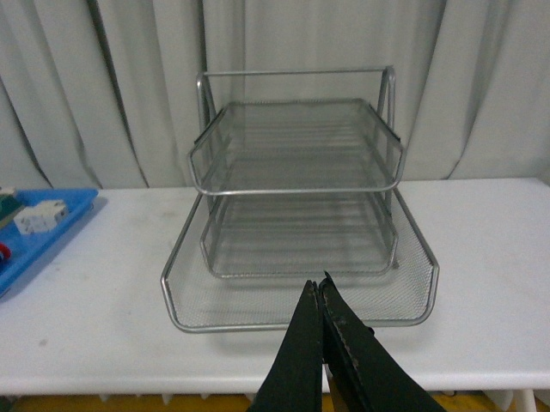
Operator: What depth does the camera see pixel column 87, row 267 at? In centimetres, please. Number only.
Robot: 53.3
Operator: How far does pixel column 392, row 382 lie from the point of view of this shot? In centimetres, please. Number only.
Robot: 6.2
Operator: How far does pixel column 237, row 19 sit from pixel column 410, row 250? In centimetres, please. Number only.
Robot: 48.0
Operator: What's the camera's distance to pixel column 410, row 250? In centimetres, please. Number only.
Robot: 38.3
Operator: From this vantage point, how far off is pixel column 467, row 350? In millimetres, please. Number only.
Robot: 383
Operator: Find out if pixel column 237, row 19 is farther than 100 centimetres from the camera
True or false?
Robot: false
